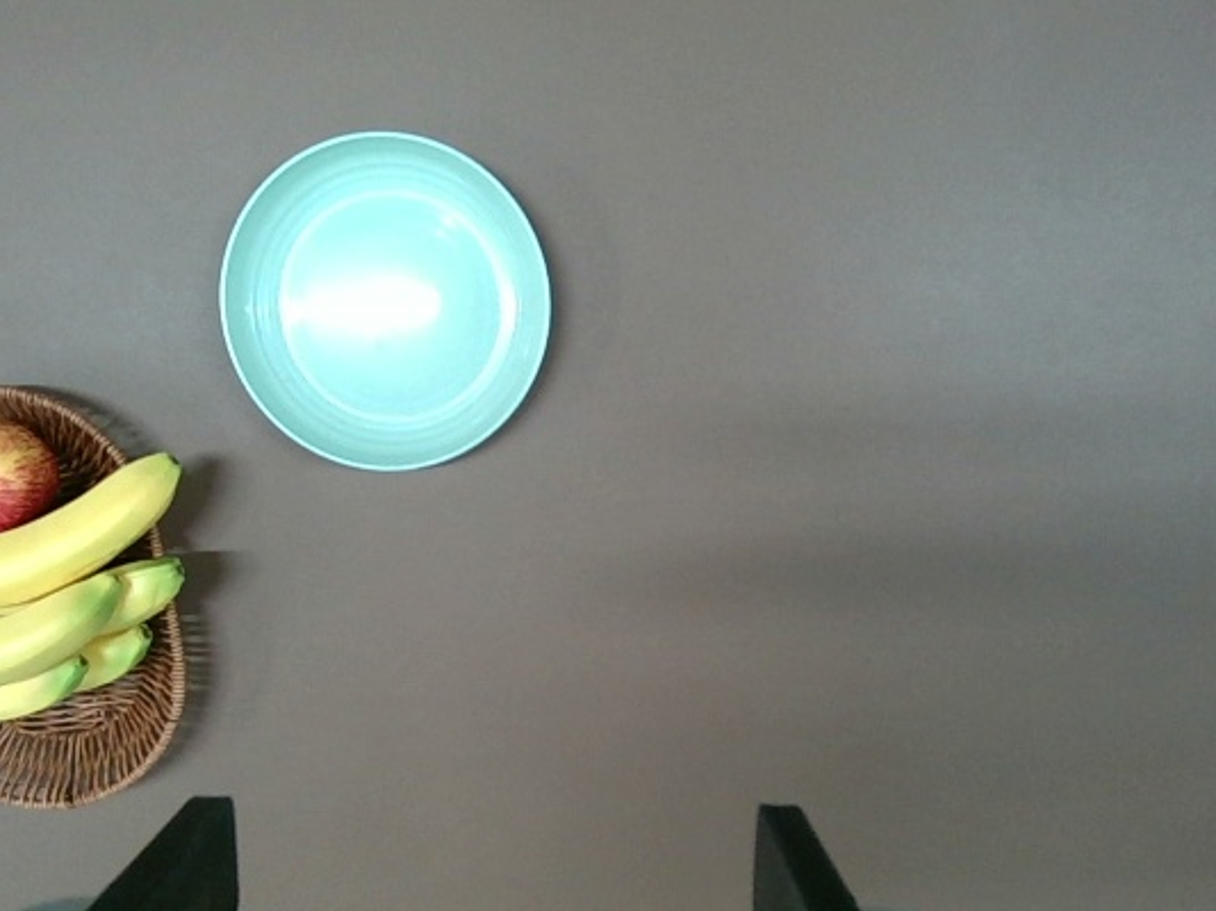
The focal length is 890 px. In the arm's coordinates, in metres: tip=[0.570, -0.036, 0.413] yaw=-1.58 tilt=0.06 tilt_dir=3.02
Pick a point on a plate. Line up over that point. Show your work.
Plate: pixel (381, 292)
Going straight down, the gripper lands at: (542, 523)
Offset right in the image ≈ -0.095 m
Offset up in the image ≈ 0.147 m
Image right, in the arm's axes = (cos(yaw), sin(yaw)) = (cos(-1.58), sin(-1.58)) = (-0.009, -1.000)
Image up, in the arm's axes = (-sin(yaw), cos(yaw)) = (1.000, -0.009)
Move = offset right × image right + offset up × image up = -0.095 × (-0.009, -1.000) + 0.147 × (1.000, -0.009) = (0.148, 0.094) m
Target = tip + move = (0.570, -0.036) + (0.148, 0.094) = (0.718, 0.058) m
Distance to move = √(0.148² + 0.094²) = 0.175 m
Already lined up (within 0.02 m)? 0.175 ≥ 0.02, so no
